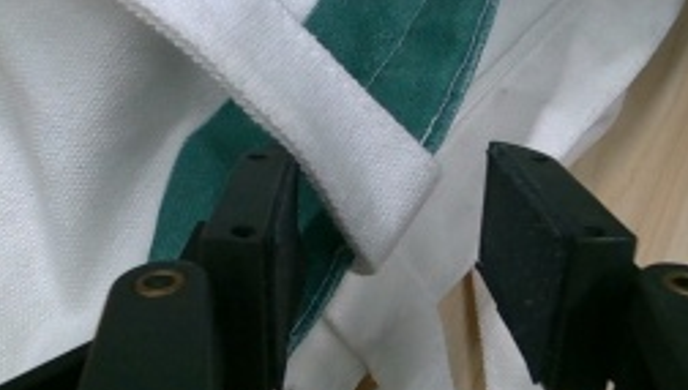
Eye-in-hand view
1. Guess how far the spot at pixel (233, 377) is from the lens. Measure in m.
0.081 m
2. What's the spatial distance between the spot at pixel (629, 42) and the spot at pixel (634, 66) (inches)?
0.3 in
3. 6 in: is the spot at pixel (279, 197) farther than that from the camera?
No
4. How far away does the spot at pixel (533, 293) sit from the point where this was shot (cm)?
8.4 cm
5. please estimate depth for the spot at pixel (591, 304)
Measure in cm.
7.7 cm
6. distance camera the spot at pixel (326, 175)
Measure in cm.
9.1 cm
